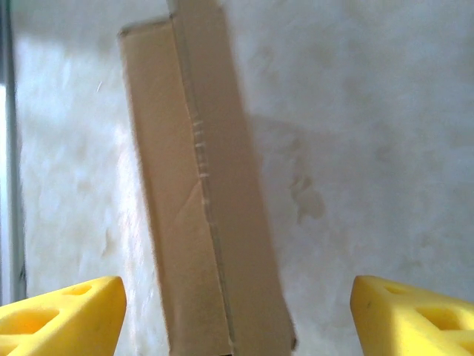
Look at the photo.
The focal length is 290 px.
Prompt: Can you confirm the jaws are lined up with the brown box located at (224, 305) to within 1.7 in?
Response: Yep.

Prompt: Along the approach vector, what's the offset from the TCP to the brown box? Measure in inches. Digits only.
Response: 0.4

